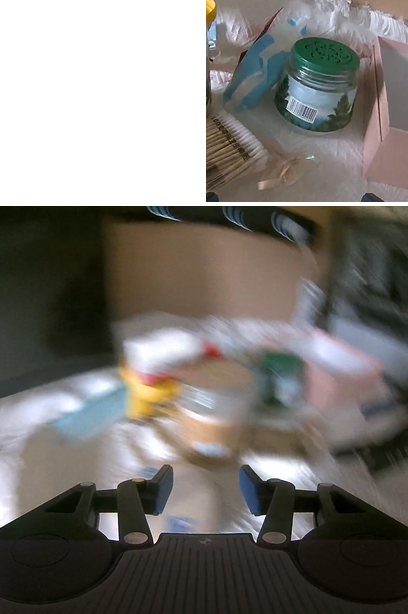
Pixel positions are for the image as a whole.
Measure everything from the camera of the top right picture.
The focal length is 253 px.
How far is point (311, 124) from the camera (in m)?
0.236
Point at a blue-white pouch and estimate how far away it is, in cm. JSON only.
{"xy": [258, 73], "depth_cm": 23.5}
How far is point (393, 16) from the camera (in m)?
0.362
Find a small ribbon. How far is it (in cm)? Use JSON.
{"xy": [282, 175], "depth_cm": 20.8}
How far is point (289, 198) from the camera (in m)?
0.203
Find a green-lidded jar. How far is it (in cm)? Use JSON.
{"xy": [319, 86], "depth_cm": 21.6}
